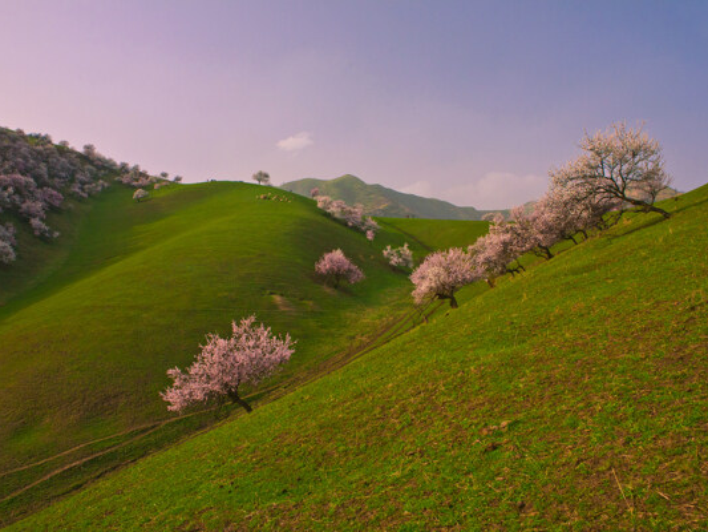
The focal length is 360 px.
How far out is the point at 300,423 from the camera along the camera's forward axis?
17.2 metres

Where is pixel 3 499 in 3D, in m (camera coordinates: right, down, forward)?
(-26.64, 17.73, 27.24)

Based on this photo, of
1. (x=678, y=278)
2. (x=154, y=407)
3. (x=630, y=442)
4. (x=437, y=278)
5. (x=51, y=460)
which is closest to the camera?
(x=630, y=442)

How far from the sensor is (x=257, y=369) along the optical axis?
34936 millimetres

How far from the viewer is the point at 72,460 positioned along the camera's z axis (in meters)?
30.9

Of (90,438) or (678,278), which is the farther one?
(90,438)

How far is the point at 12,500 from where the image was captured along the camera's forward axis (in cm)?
2726

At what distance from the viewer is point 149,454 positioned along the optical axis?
104 feet

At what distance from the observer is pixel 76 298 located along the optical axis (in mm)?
54508

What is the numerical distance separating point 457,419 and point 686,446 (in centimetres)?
562

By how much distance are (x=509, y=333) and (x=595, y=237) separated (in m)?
27.2

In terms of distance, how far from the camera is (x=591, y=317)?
51.5 feet

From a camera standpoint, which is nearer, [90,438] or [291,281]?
[90,438]

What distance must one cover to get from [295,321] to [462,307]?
106ft

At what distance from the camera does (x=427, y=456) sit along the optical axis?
10469 mm

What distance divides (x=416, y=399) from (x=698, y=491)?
8.84m

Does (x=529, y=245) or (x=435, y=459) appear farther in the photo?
(x=529, y=245)

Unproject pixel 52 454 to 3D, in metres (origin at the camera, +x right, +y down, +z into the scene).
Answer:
(-26.24, 16.38, 31.24)

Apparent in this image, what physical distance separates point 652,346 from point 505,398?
490 cm

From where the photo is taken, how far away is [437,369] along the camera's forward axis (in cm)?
1664

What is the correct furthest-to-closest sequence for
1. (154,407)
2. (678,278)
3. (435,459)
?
(154,407) > (678,278) > (435,459)

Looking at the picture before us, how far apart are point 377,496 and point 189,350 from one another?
41.1m

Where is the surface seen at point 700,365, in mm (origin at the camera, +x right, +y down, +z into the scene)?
(9422, 2699, 9931)
